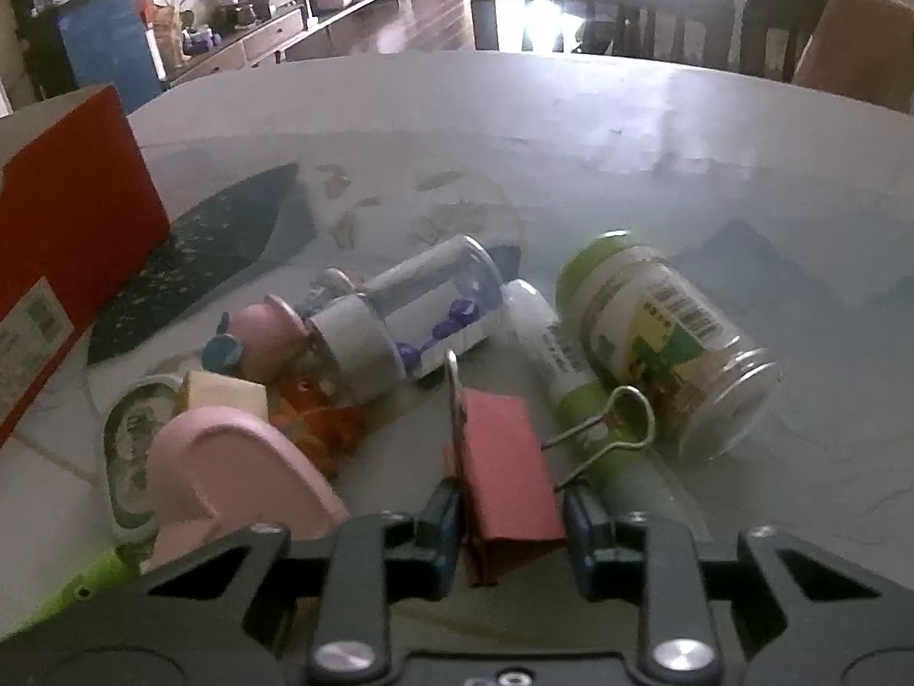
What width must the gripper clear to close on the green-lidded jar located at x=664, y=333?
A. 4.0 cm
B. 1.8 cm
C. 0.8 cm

A

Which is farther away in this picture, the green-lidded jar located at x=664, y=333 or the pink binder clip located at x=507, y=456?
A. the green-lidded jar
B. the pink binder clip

A

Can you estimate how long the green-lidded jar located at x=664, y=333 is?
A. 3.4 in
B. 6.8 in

A

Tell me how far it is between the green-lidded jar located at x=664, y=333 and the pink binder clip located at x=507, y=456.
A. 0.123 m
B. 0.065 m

B

